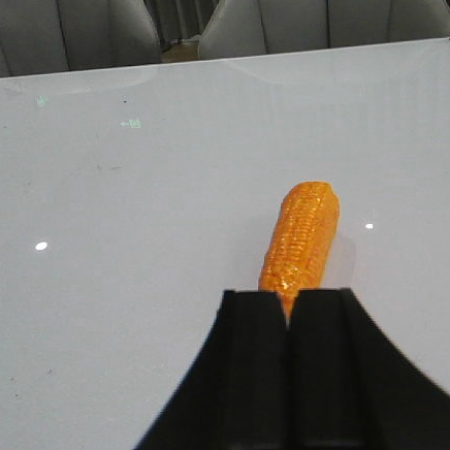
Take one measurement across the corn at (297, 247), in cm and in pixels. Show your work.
Real size ≈ 4.2 cm
Edges: (271, 239), (328, 257)
Size in the image = √((328 − 271)² + (257 − 239)²) = 60 px
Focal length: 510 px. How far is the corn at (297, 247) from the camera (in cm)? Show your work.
Depth = focal length × real size / size in the image = 510 × 4.2 / 60 = 35.7 cm
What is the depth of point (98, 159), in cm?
59.6
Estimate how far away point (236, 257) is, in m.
0.406
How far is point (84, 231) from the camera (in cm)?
46.2
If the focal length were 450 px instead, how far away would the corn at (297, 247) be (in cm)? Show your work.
Depth = focal length × real size / size in the image = 450 × 4.2 / 60 = 31.5 cm
